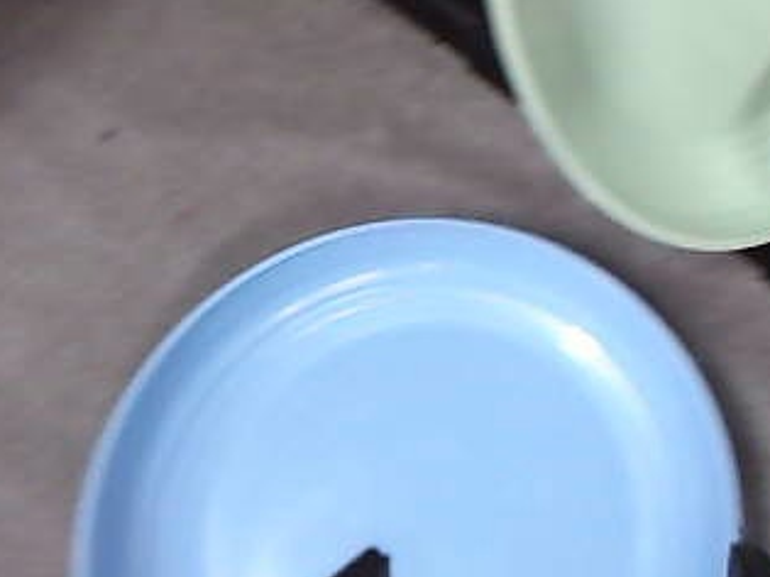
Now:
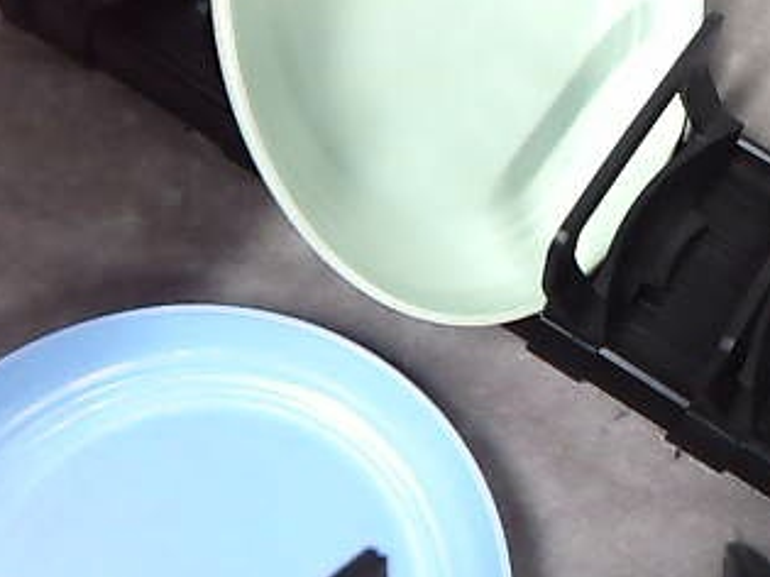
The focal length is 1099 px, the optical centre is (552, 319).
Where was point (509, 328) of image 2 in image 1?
[747, 254]
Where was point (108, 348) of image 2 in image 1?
[355, 257]
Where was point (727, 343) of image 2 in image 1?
out of view
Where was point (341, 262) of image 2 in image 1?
[583, 180]
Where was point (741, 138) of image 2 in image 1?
out of view
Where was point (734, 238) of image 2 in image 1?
out of view
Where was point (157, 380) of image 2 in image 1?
[398, 290]
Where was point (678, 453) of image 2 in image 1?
out of view
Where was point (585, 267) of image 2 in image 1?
out of view
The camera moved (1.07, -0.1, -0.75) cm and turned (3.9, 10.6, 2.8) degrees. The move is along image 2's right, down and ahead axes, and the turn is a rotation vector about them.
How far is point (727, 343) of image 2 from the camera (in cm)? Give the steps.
Match in image 1: out of view, so can't triangulate
Depth by eye ~ 32.9 cm
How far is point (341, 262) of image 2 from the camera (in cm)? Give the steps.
Match in image 1: (583, 180)
Lens distortion: small
Corrected for the turn = (583, 180) rotated by (-3.9, -10.6, -2.8) degrees = (374, 258)
Disparity in x = 374 - 341 = 33 px
Pixels from centre = 374 - 552 = -178 px
Depth = (focal length * move right - pixels from centre * move ahead) / disparity = (1099 * 1.07 - (-178) * (-0.75)) / 33 = (1175.93 - 133.5) / 33 = 1042.43 / 33 = 31.6 cm
